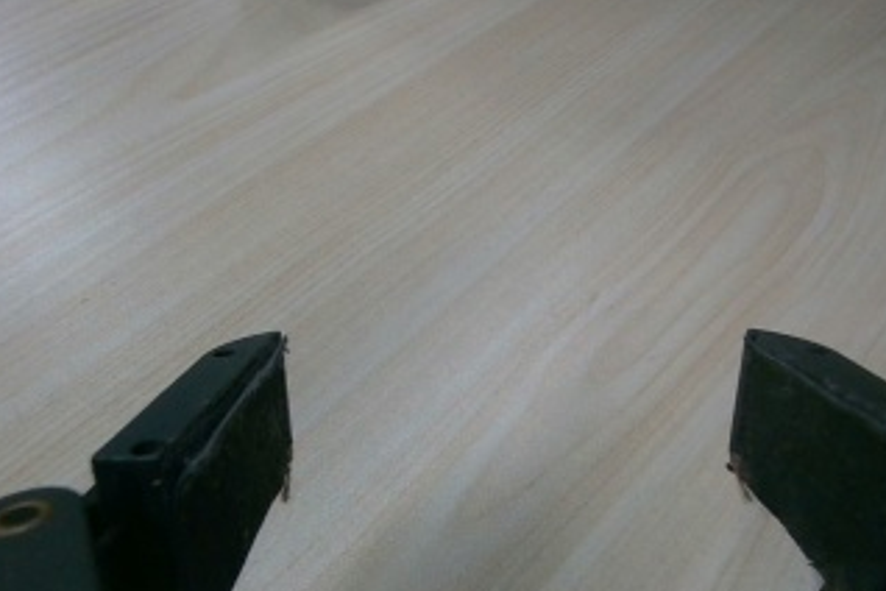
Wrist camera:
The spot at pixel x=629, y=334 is 0.0 centimeters above the table.
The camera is 13.6 centimeters above the table.
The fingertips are 3.9 centimeters off the table.
